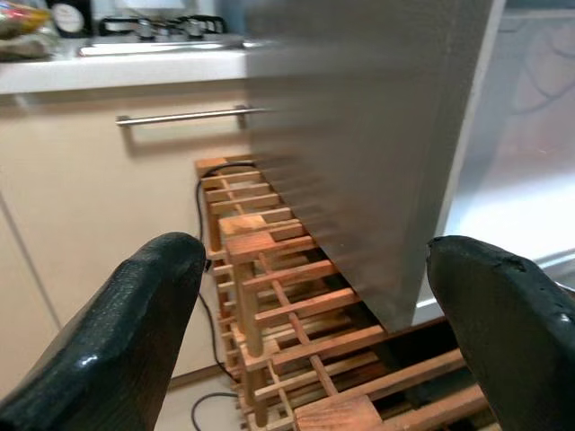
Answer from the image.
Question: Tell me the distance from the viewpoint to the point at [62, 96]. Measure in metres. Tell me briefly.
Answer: From the lens, the point at [62, 96] is about 0.520 metres away.

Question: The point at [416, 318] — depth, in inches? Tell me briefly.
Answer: The range from the camera to the point at [416, 318] is 10.3 inches.

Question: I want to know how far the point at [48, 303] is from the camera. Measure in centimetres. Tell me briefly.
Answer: Looking through the camera, the point at [48, 303] is about 66.2 centimetres away.

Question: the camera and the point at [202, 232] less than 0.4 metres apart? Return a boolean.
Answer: false

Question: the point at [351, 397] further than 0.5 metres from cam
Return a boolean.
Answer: false

